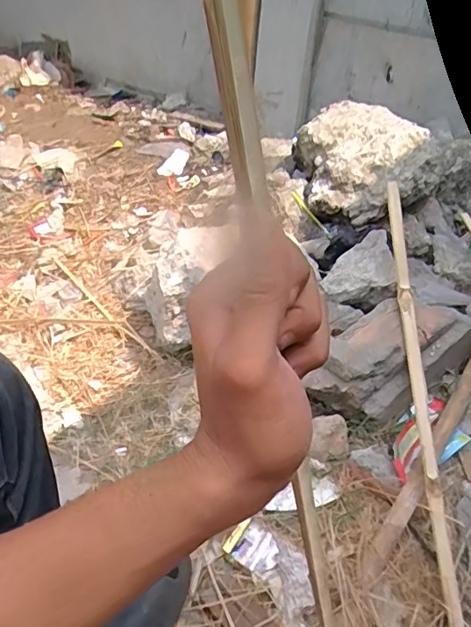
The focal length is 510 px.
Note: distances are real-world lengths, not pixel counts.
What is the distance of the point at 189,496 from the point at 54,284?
1033 mm

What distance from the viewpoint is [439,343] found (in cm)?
90.8

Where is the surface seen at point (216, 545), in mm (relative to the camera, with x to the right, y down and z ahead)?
(-29, 352, 763)

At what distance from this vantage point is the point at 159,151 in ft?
5.450

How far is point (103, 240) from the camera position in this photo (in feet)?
4.354

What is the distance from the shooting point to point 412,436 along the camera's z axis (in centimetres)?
86.1

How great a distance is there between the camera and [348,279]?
1.032 meters

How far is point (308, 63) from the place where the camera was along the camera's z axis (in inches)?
60.62

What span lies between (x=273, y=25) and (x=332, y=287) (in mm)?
875

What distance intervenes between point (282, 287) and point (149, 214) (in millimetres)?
1262

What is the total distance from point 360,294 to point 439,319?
0.171 meters

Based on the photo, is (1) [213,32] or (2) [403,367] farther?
(2) [403,367]

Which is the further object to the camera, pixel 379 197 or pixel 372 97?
pixel 372 97

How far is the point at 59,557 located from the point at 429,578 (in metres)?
0.669

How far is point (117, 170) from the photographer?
1571 millimetres

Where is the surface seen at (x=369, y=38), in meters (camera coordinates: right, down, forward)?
(0.372, -0.761, 1.425)

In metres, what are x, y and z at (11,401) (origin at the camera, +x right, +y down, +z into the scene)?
(-0.171, 0.067, 0.389)

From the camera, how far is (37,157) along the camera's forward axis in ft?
5.188

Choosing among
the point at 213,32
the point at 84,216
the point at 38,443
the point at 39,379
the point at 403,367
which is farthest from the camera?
the point at 84,216

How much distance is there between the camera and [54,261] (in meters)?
1.196

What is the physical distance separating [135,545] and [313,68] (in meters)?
1.600

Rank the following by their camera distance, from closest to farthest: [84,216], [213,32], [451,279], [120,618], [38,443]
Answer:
[213,32] < [38,443] < [120,618] < [451,279] < [84,216]
